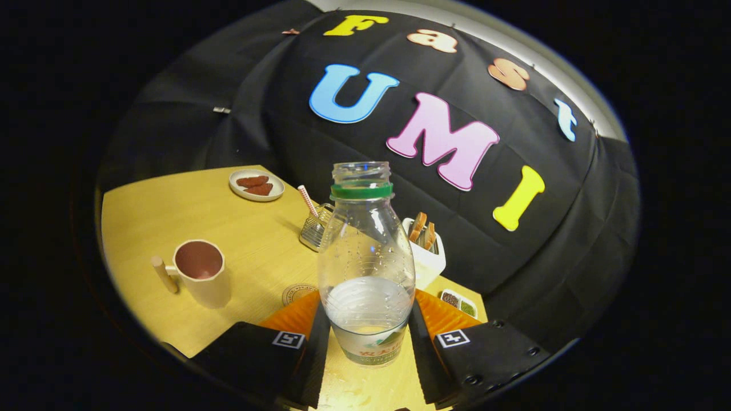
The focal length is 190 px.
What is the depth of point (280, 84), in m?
0.61
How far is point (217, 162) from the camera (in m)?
0.75
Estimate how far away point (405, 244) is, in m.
0.10
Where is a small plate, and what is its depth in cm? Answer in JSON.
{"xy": [244, 173], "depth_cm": 59.9}
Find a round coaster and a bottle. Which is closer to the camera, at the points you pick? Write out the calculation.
Round coaster: at (298, 290), depth: about 30.2 cm
Bottle: at (366, 273), depth: about 9.0 cm
Comparison: 9.0 < 30.2
Closer to the camera: bottle
